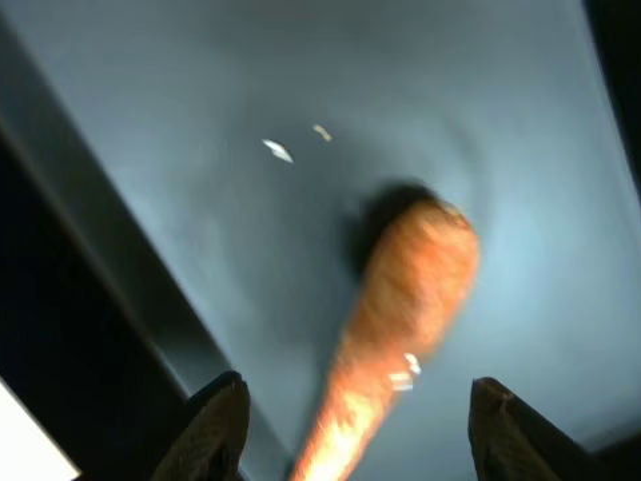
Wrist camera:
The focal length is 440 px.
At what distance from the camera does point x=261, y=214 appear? 14.1 centimetres
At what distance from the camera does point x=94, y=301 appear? 14.5 centimetres
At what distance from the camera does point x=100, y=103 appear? 13.3 centimetres
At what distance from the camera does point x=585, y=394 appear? 15.4 centimetres
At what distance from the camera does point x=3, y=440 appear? 16.3 centimetres
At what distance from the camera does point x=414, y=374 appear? 15.3 centimetres
